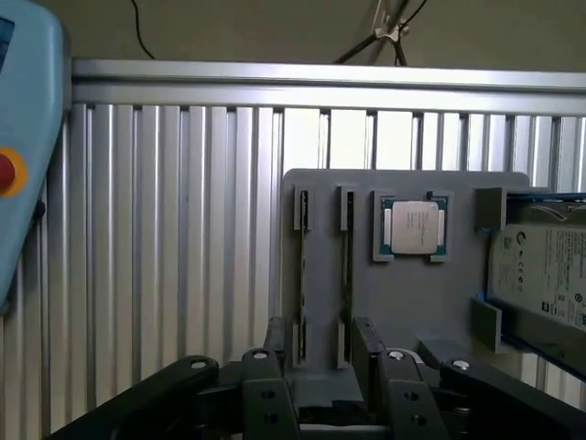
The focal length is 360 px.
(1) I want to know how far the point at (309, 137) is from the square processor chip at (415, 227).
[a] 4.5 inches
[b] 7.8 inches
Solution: [a]
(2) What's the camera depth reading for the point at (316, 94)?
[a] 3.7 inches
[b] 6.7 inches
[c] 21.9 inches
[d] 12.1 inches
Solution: [d]
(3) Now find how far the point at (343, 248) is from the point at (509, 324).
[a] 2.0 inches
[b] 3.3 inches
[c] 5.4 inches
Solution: [c]
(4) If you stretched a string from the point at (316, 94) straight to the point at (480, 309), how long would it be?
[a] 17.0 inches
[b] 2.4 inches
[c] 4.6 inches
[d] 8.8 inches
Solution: [d]
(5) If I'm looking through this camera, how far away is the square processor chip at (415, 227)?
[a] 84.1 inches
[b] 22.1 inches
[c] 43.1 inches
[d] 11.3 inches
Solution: [d]
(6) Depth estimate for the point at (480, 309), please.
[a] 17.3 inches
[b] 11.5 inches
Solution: [b]
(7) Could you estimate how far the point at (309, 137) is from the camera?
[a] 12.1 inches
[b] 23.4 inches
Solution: [a]
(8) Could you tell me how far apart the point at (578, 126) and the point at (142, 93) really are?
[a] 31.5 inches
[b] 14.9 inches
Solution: [b]
